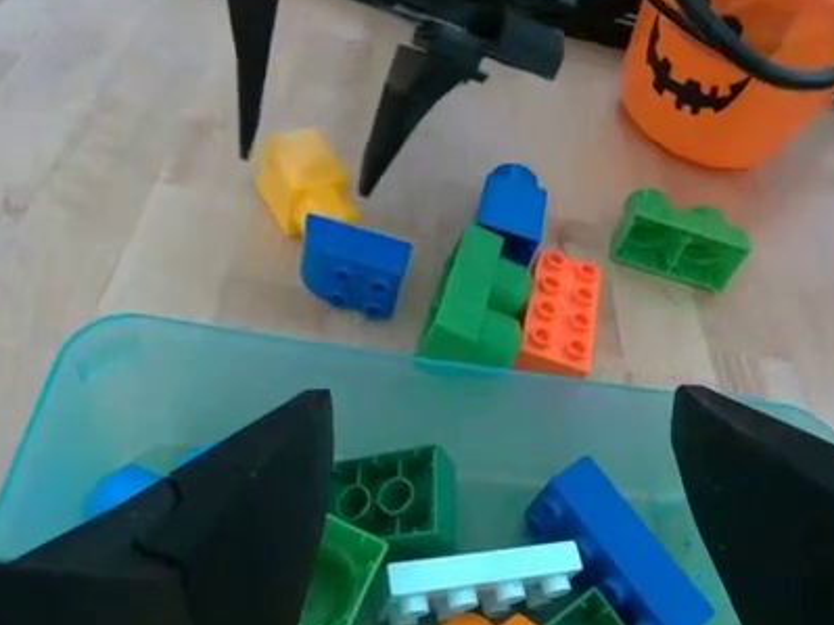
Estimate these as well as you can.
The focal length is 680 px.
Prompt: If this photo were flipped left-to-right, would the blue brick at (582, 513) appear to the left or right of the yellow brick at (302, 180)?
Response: left

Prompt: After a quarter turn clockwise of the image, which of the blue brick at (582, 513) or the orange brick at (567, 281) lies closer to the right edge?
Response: the orange brick

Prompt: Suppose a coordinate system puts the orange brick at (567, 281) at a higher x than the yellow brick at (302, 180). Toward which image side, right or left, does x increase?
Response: right

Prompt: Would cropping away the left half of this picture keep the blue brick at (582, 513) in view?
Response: yes

